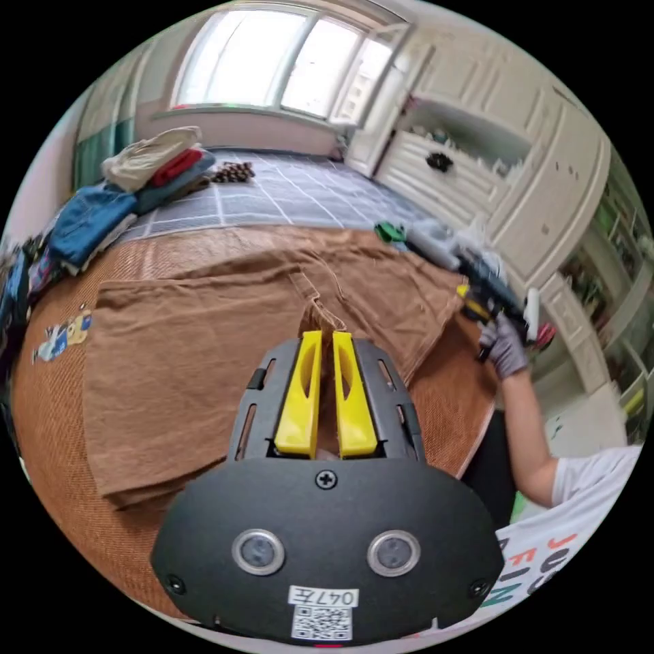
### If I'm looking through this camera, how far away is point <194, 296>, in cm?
Point <194, 296> lies at roughly 38.0 centimeters from the camera.

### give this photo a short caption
gripper working on laundry in a bedroom

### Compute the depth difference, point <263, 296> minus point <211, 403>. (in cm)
Point <263, 296> sits deeper in the scene than point <211, 403>, by 21.1 centimeters.

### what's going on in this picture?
a gripper with yellow jaws is held over a brown garment spread out on a woven mat, with a pile of folded clothes, a window and white cabinets behind it.

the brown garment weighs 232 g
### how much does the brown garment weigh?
the brown garment weighs 232 g.

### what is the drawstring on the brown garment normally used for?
it's used to tighten the waist so the garment stays up.

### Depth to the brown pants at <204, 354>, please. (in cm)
The distance between the camera and the brown pants at <204, 354> comes out to 31.0 centimeters.

